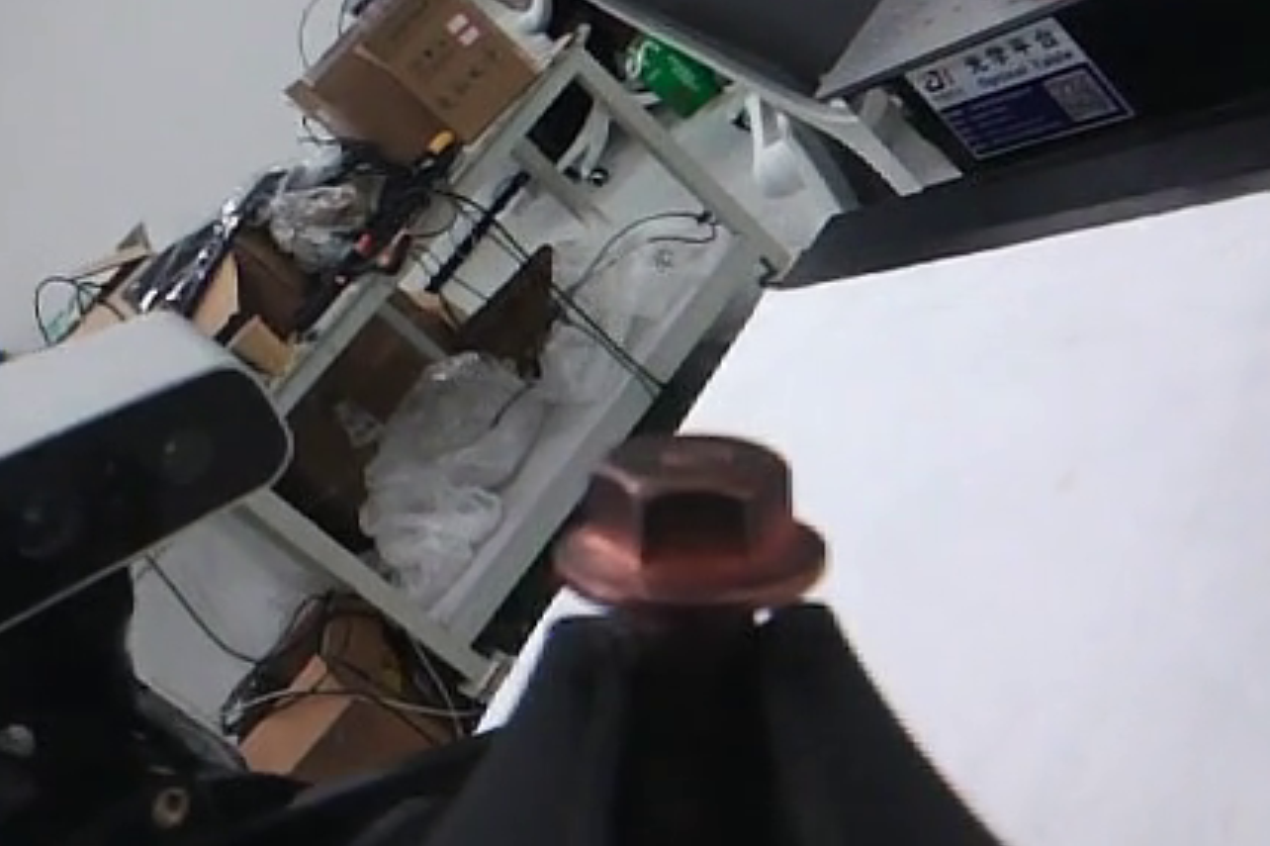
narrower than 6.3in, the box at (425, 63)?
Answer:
no
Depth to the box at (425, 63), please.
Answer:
It's about 2.207m away.
